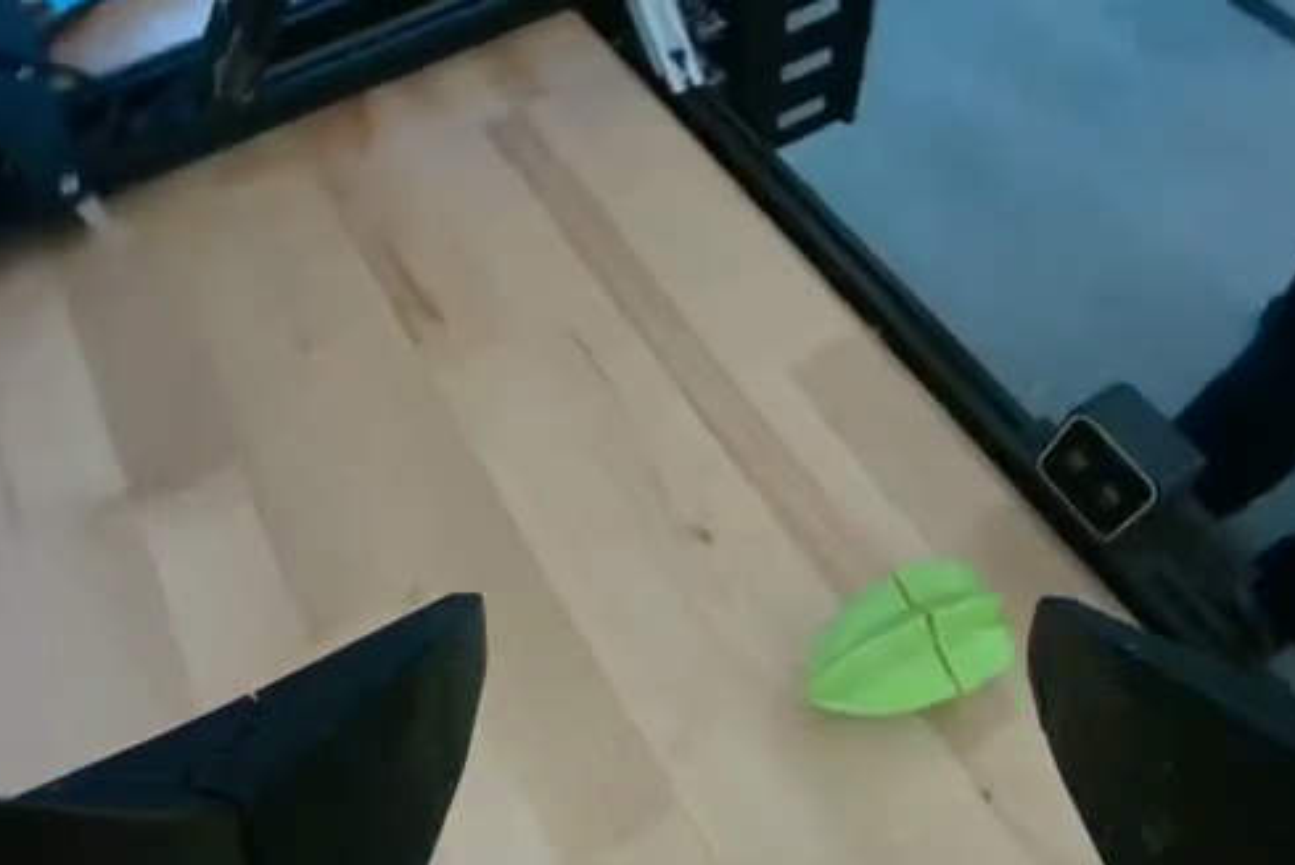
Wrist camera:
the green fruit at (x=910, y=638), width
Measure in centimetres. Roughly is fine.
Approximately 5 cm.
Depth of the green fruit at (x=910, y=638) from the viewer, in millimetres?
The camera is 306 mm from the green fruit at (x=910, y=638).
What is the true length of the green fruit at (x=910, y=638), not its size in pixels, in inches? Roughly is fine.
3 in.
